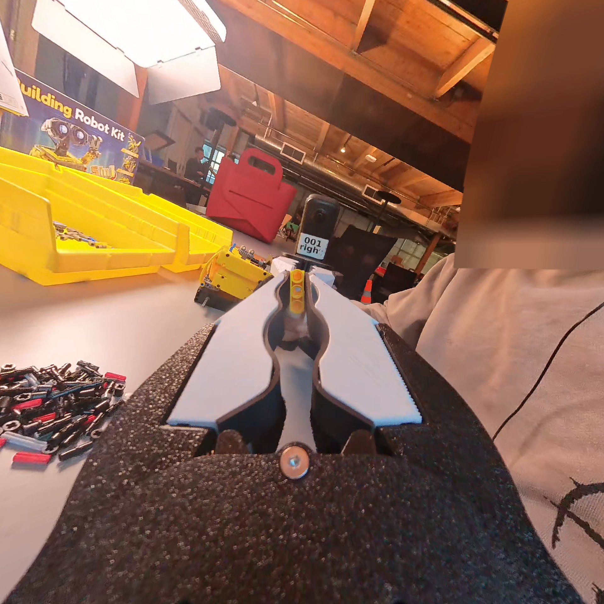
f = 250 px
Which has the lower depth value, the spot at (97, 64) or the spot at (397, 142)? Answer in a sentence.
Of the spot at (97, 64) and the spot at (397, 142), the one in front from the camera's view is the spot at (97, 64).

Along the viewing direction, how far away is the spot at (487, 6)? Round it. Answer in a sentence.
Along the camera's viewing axis, the spot at (487, 6) is 2.0 m out.

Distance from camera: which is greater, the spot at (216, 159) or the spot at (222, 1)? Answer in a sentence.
Of the spot at (216, 159) and the spot at (222, 1), the one sitting further away is the spot at (216, 159).

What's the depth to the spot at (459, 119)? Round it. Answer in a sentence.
The spot at (459, 119) sits 3.4 m from the camera.

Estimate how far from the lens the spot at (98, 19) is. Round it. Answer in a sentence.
The camera is separated from the spot at (98, 19) by 0.5 m.

